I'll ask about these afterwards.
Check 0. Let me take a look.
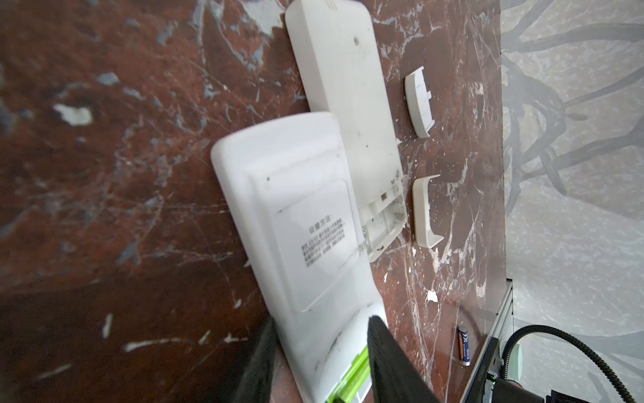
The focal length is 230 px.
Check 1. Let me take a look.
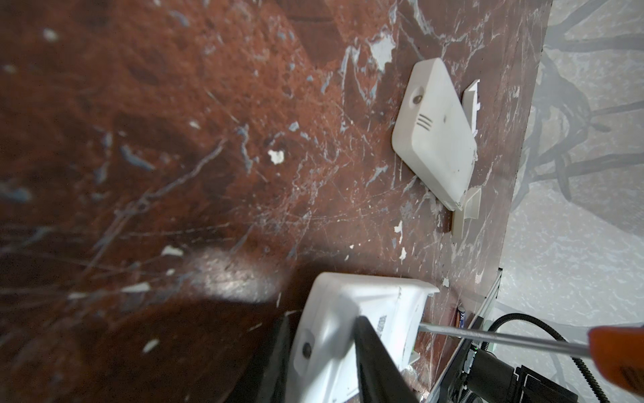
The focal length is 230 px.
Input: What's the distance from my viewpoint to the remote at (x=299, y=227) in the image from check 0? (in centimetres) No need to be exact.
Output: 9 centimetres
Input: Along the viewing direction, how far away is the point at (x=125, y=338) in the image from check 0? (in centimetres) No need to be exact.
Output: 7 centimetres
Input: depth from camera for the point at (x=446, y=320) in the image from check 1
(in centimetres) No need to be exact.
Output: 29 centimetres
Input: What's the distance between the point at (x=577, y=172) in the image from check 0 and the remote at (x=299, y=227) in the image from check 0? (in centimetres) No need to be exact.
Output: 63 centimetres
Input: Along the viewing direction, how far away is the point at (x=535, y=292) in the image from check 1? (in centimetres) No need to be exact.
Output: 55 centimetres
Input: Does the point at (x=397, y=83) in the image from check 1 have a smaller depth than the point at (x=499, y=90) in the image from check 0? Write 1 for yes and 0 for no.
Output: 1
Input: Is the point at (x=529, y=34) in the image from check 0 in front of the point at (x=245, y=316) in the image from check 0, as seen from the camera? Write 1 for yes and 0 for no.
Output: 0
